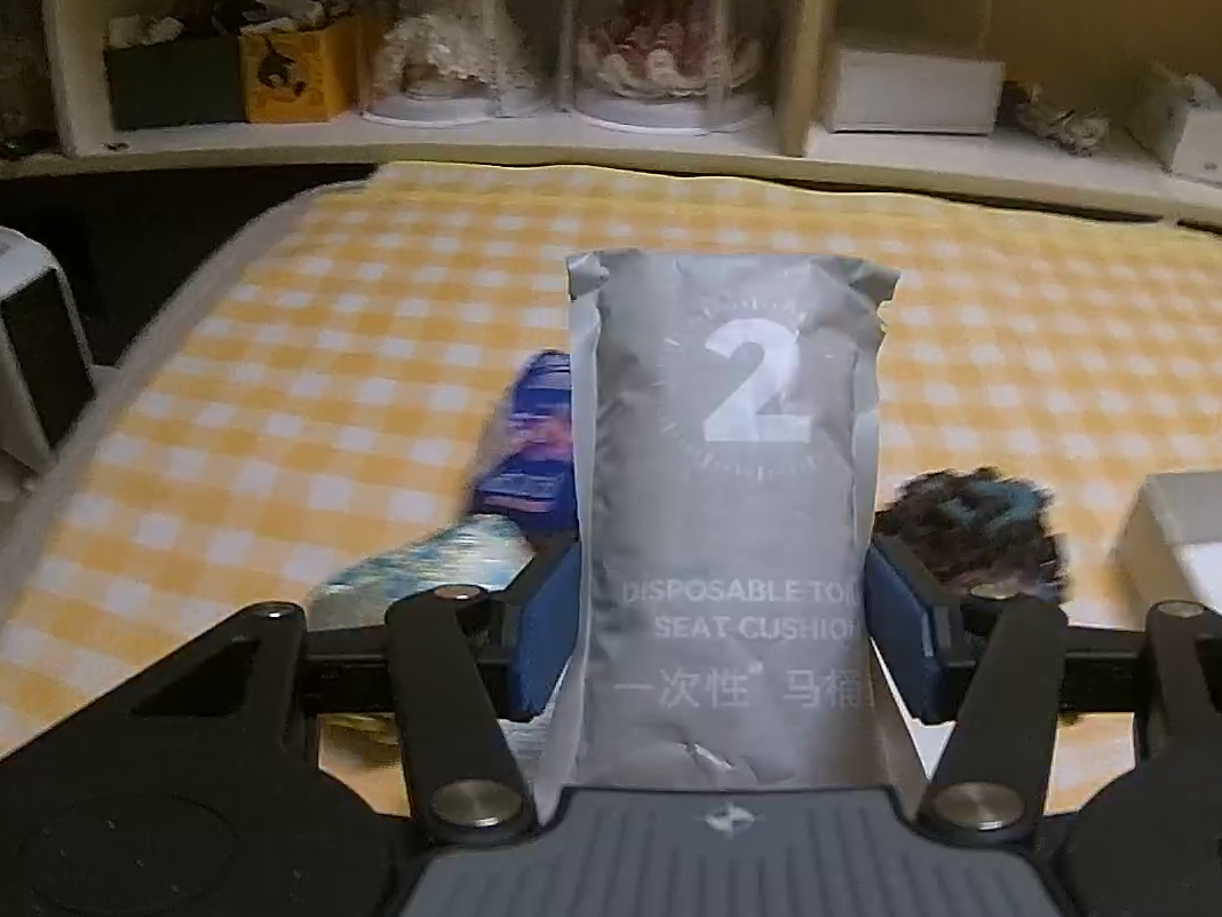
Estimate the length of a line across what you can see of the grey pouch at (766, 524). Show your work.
Real size ≈ 4.6 cm
Edge pixels: (579, 519), (869, 528)
Size in the image = sqrt((869 - 579)^2 + (528 - 519)^2) = 290 px
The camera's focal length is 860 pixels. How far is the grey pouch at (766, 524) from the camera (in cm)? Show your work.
Distance from the camera = focal length * real size / size in the image = 860 * 4.6 / 290 = 13.6 cm
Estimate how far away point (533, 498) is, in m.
0.341
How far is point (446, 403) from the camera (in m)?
0.424
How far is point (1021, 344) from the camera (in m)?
0.531
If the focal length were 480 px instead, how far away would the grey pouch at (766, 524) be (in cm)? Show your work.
Distance from the camera = focal length * real size / size in the image = 480 * 4.6 / 290 = 7.6 cm
